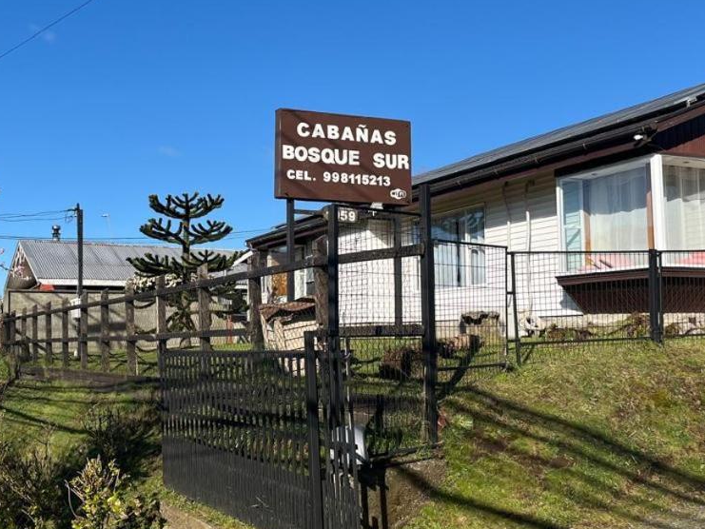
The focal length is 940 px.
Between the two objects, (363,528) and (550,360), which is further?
(550,360)

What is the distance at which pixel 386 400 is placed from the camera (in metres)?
7.49

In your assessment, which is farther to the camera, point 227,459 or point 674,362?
point 674,362

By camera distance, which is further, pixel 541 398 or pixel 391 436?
pixel 541 398

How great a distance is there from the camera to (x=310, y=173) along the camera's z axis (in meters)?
12.8

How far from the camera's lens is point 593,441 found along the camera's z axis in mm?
8168

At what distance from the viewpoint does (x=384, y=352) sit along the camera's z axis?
29.1 ft

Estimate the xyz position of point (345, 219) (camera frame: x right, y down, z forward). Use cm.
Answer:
(-9, -55, 1153)

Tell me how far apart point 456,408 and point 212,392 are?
2.15 m

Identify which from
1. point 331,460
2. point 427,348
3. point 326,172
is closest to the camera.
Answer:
point 331,460

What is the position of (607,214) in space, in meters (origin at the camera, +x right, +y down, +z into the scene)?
(4.09, -0.81, 15.64)

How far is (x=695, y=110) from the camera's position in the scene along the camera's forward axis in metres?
14.6

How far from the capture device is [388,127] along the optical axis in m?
13.3

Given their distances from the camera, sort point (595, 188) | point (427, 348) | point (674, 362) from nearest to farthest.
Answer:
point (427, 348)
point (674, 362)
point (595, 188)

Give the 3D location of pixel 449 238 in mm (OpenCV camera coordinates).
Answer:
(1964, -537, 19476)

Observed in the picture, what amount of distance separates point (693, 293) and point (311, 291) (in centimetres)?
1161

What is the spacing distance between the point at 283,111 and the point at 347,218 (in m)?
2.03

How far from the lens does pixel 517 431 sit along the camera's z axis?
811cm

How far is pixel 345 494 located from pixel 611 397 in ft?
12.0

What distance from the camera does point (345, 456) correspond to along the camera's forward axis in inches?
254

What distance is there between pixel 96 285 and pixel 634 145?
4160 centimetres

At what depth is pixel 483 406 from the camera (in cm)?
847

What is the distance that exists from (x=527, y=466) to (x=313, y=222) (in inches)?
635
